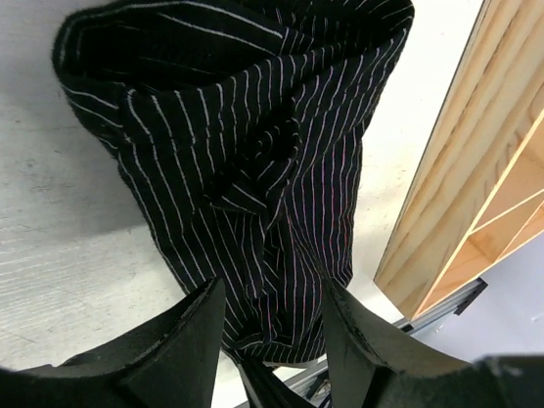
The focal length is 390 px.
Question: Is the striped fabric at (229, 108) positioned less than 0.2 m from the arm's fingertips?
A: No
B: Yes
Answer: B

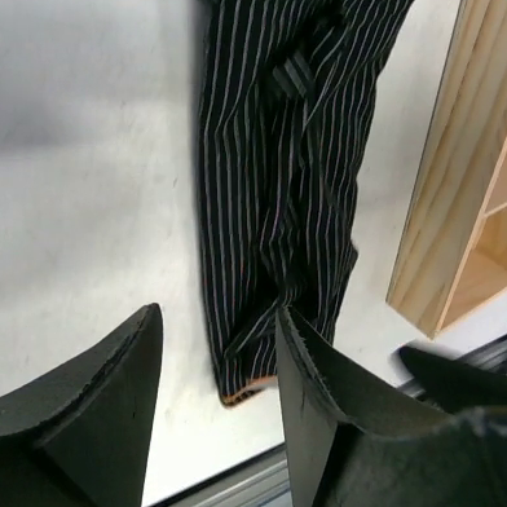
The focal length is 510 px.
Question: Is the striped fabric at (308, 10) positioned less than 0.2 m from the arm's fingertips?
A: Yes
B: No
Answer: A

